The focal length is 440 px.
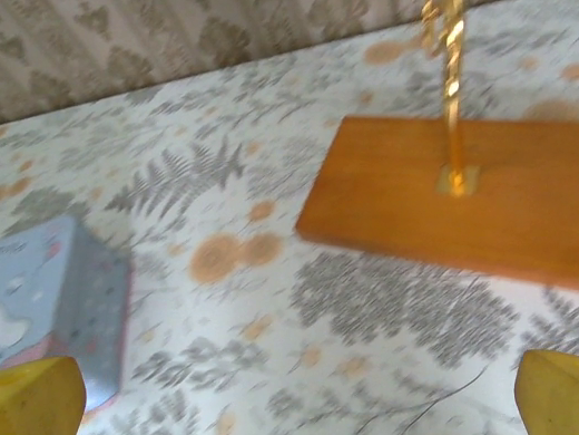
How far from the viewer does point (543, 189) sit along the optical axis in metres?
0.272

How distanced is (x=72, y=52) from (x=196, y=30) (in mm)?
179

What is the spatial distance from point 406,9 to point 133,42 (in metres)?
0.330

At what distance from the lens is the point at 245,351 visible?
301 millimetres

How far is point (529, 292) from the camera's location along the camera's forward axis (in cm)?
25.7

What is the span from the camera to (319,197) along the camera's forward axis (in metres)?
0.334

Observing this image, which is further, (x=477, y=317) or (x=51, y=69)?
(x=51, y=69)

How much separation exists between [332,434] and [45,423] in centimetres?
20.3

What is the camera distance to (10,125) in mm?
655

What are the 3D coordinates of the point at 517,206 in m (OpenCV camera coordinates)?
(0.144, -0.007, 0.272)

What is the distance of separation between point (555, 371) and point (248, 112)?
1.364ft

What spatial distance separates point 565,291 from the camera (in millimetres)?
250

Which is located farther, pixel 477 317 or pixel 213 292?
pixel 213 292

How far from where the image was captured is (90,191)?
1.569ft

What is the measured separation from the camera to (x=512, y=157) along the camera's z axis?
0.294m

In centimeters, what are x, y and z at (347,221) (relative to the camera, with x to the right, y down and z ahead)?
(4.2, 0.3, 31.2)

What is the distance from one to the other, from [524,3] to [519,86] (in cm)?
11.8

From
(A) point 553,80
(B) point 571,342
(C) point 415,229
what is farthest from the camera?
(A) point 553,80

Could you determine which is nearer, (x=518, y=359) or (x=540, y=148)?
(x=518, y=359)

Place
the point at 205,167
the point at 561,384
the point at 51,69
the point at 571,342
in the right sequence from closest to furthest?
1. the point at 561,384
2. the point at 571,342
3. the point at 205,167
4. the point at 51,69

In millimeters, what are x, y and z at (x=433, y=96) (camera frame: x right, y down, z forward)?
(128, -107, 380)

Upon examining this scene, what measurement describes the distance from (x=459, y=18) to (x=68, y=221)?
0.976 feet

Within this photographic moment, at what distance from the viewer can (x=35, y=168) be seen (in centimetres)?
55.1
